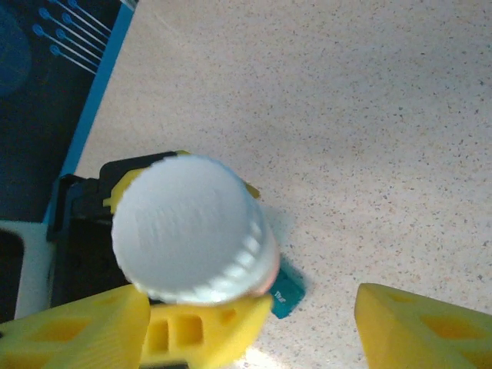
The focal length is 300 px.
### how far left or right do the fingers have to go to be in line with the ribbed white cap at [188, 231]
1.7 centimeters left

